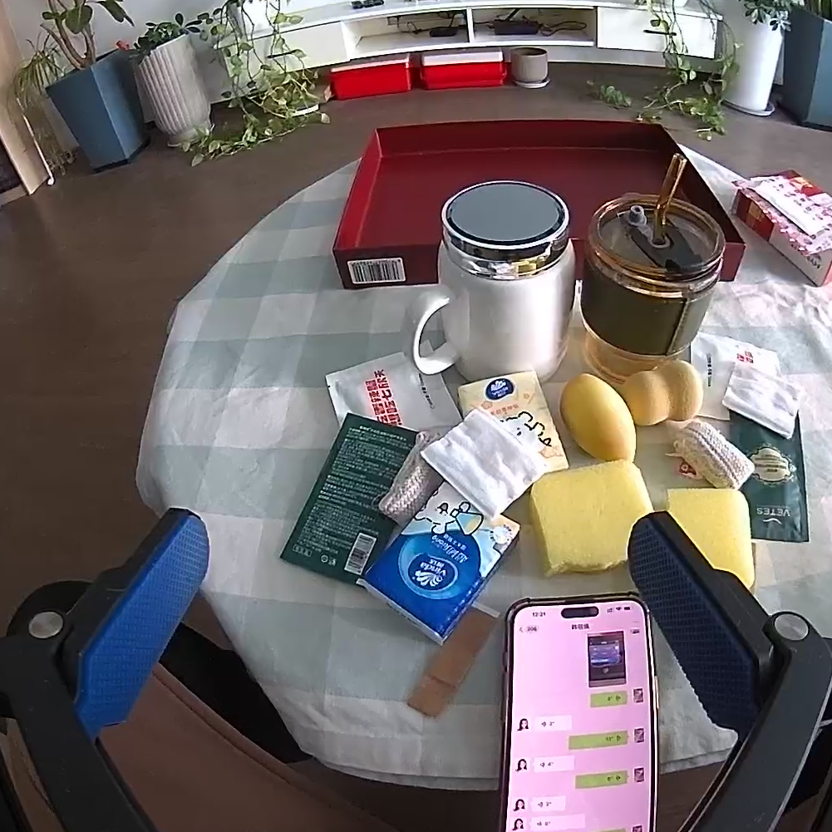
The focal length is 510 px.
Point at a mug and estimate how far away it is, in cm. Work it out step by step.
Position in the image: (508, 328)
Edges: (485, 377), (521, 182)
Size in the image = √((521 − 485)² + (377 − 182)²) = 198 px
Real size ≈ 12.7 cm
Distance = focal length × real size ÷ size in the image = 510 × 12.7 ÷ 198 = 32.7 cm
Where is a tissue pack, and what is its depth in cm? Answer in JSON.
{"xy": [441, 571], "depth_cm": 24.9}
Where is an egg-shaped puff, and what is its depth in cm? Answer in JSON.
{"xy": [597, 416], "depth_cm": 28.9}
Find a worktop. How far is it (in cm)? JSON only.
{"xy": [271, 353], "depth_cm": 40.1}
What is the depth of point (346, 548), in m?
0.287
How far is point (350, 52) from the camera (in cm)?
171.4
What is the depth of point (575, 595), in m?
0.252
